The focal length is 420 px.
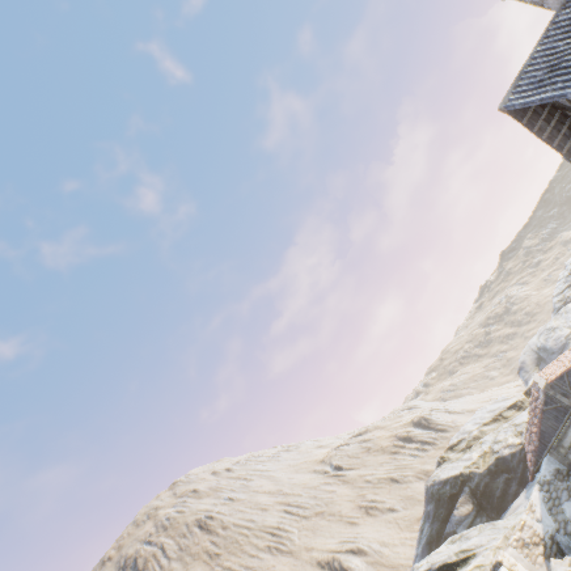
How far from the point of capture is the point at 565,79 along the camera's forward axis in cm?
969

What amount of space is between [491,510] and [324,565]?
26454 millimetres

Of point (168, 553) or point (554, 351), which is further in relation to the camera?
point (168, 553)

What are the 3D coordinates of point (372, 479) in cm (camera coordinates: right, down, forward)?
(1260, 2640, 6013)

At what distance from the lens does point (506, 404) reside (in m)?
36.0

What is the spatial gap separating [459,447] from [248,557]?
120ft

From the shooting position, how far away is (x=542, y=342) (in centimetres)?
3965

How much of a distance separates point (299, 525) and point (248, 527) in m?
8.81

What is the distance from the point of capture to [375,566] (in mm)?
44536

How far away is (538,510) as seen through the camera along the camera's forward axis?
17686 millimetres

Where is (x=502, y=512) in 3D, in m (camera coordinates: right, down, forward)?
(15.05, 15.34, 28.98)

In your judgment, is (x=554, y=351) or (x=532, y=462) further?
(x=554, y=351)

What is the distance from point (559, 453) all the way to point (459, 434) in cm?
1797

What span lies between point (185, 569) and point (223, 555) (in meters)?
6.61

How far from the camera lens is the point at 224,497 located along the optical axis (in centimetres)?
7623

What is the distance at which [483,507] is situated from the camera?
2980 cm

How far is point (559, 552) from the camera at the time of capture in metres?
16.6

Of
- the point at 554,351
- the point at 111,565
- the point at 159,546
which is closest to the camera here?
the point at 554,351

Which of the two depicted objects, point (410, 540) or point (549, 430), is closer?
point (549, 430)

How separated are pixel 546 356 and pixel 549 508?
25.1 metres

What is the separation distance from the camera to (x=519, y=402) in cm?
3479

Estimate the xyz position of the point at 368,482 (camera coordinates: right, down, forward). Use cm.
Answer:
(1207, 2677, 6026)

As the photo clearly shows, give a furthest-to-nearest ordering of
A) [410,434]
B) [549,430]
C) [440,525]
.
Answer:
1. [410,434]
2. [440,525]
3. [549,430]
